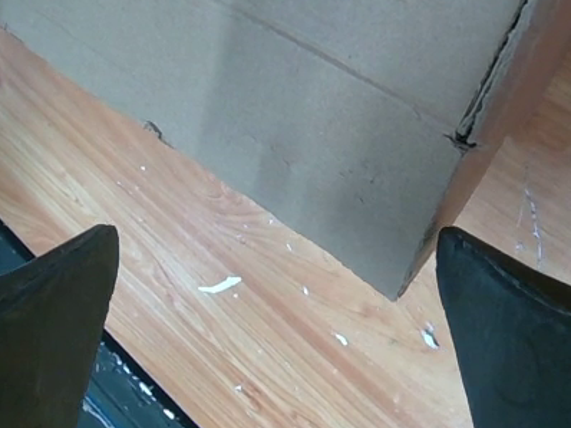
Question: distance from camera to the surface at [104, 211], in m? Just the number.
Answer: 0.331

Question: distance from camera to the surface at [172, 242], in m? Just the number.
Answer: 0.302

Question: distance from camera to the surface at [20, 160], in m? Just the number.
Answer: 0.369

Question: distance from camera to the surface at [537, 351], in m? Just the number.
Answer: 0.095

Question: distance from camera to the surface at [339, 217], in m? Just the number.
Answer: 0.155

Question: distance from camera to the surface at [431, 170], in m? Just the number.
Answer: 0.134

